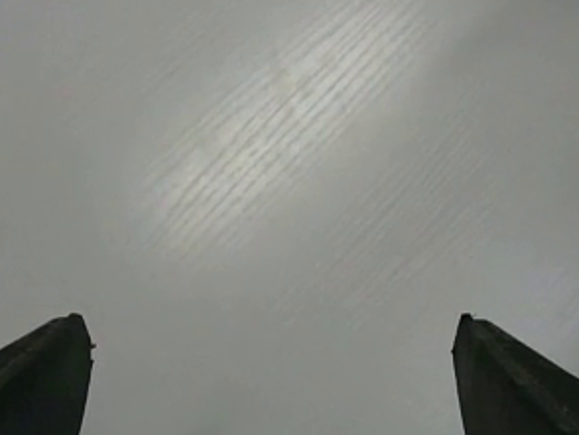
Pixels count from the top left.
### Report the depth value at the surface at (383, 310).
15.8 in

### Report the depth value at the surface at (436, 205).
16.2 in

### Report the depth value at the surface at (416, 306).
15.9 in

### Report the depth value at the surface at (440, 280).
16.1 in

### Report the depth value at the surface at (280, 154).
15.7 in

